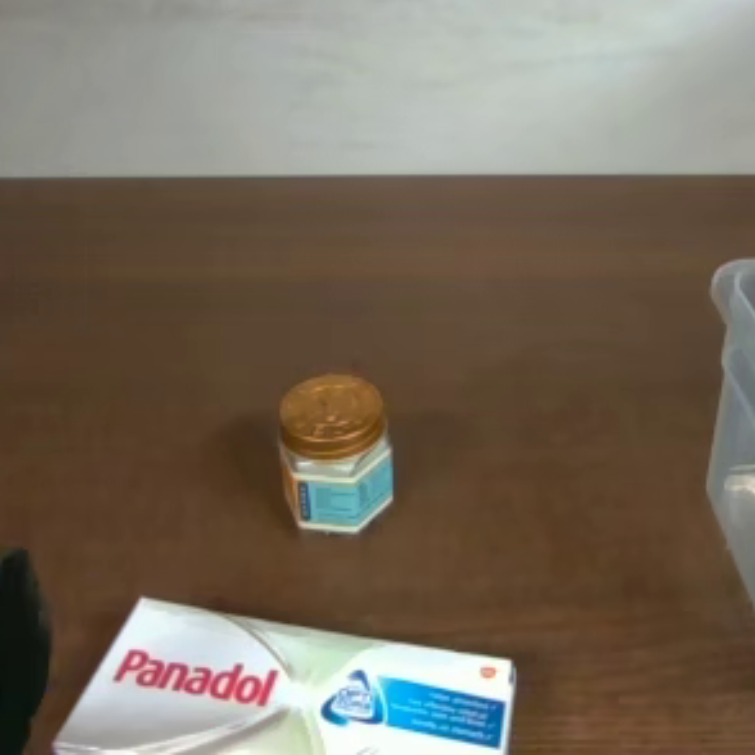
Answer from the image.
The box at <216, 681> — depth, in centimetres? 23.8
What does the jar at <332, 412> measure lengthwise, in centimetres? 6.0
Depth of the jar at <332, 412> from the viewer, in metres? 0.308
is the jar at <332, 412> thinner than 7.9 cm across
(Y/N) Y
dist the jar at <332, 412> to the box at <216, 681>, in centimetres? 10.0
